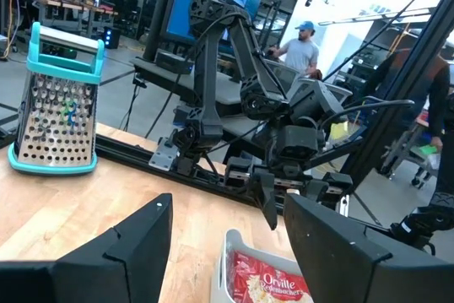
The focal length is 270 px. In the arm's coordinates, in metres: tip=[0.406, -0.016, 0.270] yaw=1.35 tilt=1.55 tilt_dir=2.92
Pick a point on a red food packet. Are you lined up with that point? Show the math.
Red food packet: at (264, 285)
Spot straight below the gripper: below the picture
Gap right in the picture ≈ 0.152 m
Gap up in the picture ≈ 0.198 m
Picture right, in the arm's axes = (cos(yaw), sin(yaw)) = (cos(1.35), sin(1.35)) = (0.219, 0.976)
Picture up, in the arm's axes = (-sin(yaw), cos(yaw)) = (-0.976, 0.219)
Move = gap right × picture right + gap up × picture up = 0.152 × (0.219, 0.976) + 0.198 × (-0.976, 0.219) = (-0.160, 0.192) m
New position = tip + move = (0.406, -0.016) + (-0.160, 0.192) = (0.246, 0.176) m
Length of the move = √((-0.160)² + 0.192²) = 0.250 m
Lined up (within 0.02 m)? 0.250 ≥ 0.02, so no
